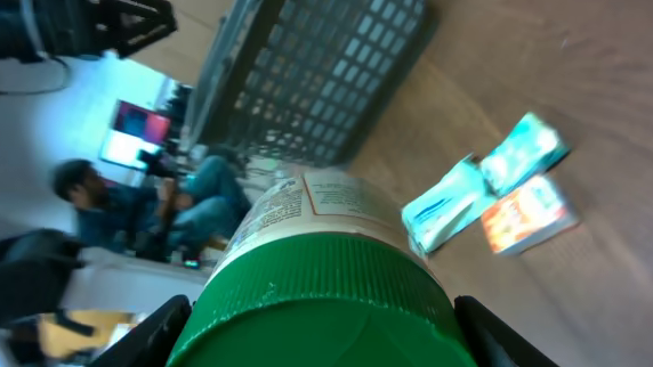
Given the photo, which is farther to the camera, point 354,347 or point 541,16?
point 541,16

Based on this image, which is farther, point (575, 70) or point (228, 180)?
point (228, 180)

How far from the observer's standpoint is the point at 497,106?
0.44m

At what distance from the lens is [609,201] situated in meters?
0.31

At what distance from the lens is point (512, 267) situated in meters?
0.36

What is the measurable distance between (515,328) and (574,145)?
0.603 feet

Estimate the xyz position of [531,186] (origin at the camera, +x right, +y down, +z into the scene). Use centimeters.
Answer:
(19.1, 0.3, 34.0)

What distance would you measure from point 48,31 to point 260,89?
0.862 feet

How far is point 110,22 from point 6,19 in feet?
0.26

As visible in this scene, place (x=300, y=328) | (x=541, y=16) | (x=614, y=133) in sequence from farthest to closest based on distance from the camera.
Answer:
(x=541, y=16) → (x=614, y=133) → (x=300, y=328)

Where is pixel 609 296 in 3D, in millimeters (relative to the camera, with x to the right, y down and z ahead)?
(225, 90, 288)

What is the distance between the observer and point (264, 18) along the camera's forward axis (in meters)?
0.48

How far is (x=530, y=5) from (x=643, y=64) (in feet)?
0.57

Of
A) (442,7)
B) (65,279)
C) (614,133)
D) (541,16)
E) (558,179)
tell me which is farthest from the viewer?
(442,7)

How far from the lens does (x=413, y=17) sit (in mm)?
559

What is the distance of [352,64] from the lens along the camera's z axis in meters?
0.57

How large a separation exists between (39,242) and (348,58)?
452 mm

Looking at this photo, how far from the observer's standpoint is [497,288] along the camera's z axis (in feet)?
1.21

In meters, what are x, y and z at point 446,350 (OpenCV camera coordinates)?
(0.020, 0.028, 0.062)

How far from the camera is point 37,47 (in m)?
0.33

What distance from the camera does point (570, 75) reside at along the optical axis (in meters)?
0.37

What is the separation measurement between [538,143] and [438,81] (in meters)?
0.23

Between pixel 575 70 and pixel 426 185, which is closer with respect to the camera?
pixel 575 70
